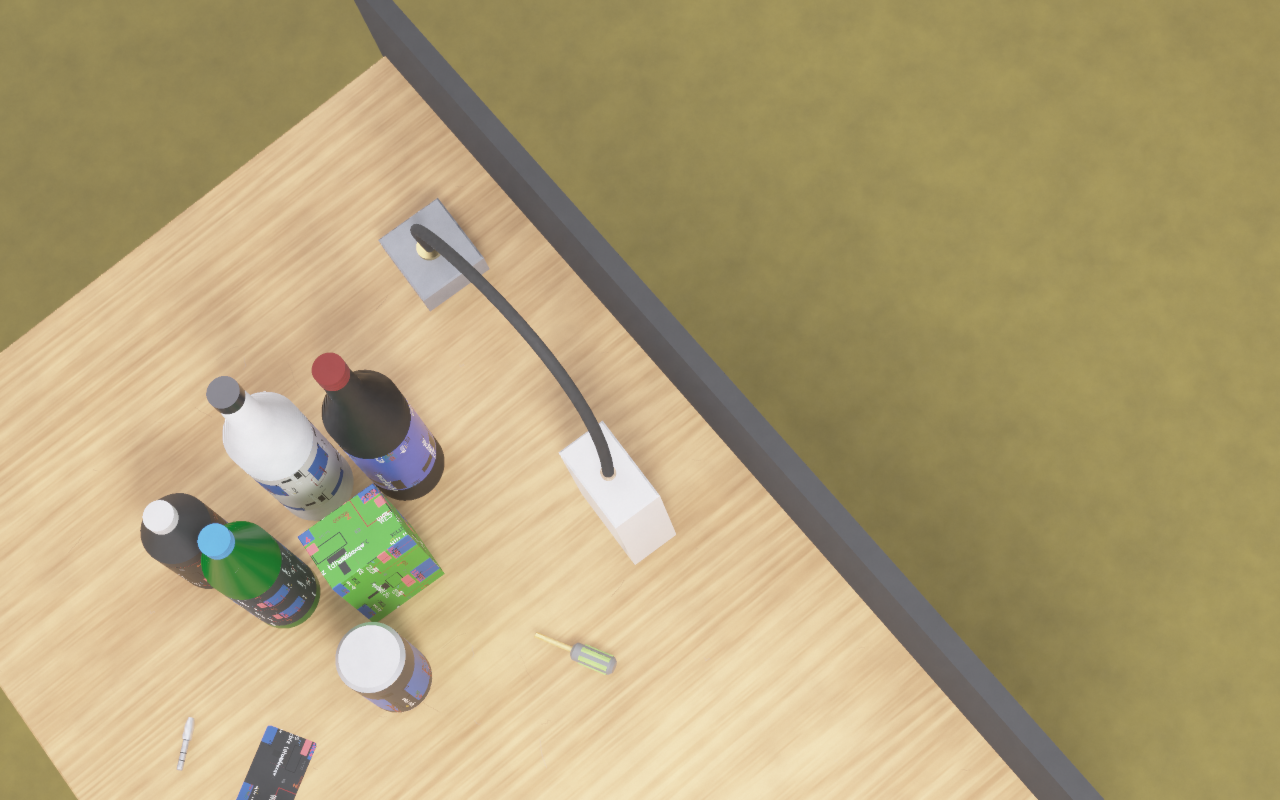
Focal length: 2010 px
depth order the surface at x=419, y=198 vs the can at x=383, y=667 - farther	The surface at x=419, y=198
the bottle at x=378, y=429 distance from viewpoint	183 centimeters
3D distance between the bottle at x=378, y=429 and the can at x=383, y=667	22 centimeters
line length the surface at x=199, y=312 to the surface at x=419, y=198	26 centimeters
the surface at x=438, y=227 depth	207 centimeters
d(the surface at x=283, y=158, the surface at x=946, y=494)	109 centimeters
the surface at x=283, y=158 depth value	215 centimeters
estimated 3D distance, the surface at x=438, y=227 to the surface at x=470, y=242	4 centimeters
